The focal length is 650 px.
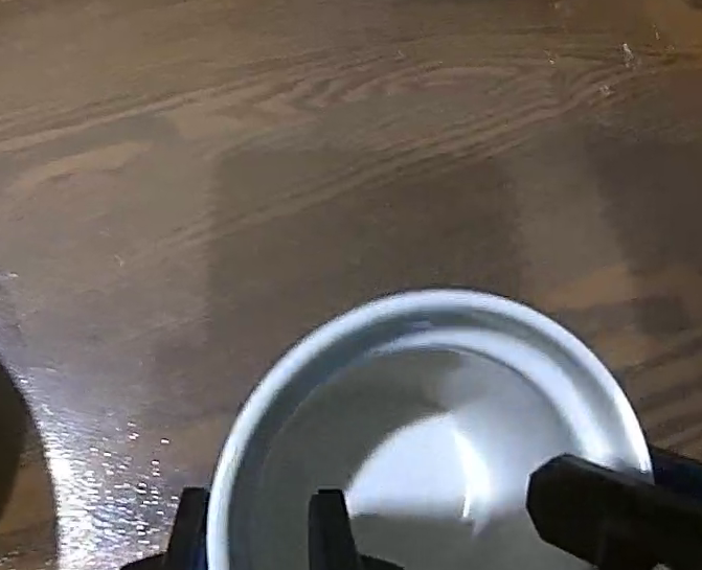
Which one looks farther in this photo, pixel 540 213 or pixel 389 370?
pixel 540 213

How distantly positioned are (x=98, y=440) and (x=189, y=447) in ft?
0.079

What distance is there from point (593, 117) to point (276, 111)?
0.406ft

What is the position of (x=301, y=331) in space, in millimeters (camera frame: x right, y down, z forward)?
(-13, 13, 175)

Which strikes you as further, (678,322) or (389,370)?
(678,322)

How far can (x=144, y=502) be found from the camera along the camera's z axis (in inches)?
5.80

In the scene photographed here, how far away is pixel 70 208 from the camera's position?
17.9 centimetres

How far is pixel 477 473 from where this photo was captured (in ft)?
0.437

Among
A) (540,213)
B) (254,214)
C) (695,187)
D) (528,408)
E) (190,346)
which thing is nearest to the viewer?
(528,408)

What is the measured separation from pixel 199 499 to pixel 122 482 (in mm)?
57

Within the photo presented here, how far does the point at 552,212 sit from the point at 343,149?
7.3 centimetres

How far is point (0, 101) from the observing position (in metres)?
0.192

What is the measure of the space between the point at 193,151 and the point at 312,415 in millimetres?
106

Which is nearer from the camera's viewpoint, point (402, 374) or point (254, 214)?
point (402, 374)

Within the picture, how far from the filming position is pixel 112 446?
15.2cm

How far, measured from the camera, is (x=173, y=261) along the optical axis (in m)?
0.177

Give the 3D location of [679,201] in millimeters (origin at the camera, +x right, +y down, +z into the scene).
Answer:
(129, -35, 227)

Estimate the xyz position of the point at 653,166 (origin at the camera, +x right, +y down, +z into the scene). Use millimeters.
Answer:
(120, -48, 231)

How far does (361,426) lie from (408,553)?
0.031 meters

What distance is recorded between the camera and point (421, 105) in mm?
220

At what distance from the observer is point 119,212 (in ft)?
0.594

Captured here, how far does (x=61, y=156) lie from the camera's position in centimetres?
18.6

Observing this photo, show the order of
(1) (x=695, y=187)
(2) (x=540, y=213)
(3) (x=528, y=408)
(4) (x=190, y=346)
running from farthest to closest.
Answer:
(1) (x=695, y=187) → (2) (x=540, y=213) → (4) (x=190, y=346) → (3) (x=528, y=408)
